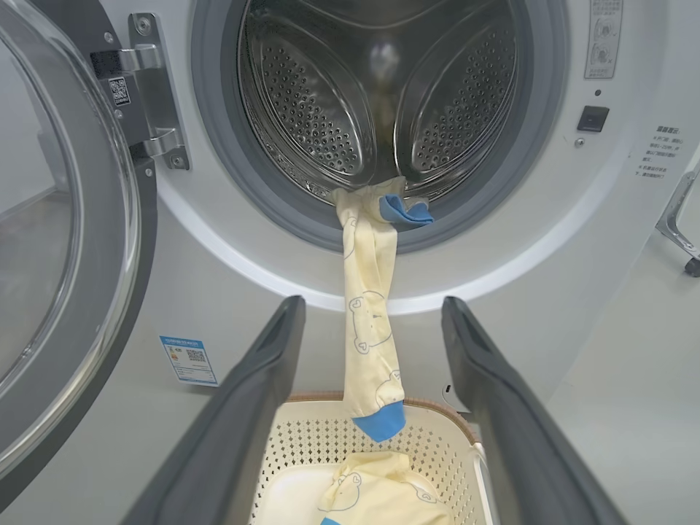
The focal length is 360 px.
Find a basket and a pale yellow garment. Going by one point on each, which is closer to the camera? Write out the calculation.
Basket: pixel (316, 434), depth: about 45.6 cm
Pale yellow garment: pixel (374, 391), depth: about 40.8 cm
Compare the depths: 40.8 < 45.6
Closer: pale yellow garment
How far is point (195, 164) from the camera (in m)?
0.362
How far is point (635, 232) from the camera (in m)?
0.348
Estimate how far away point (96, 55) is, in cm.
26.3
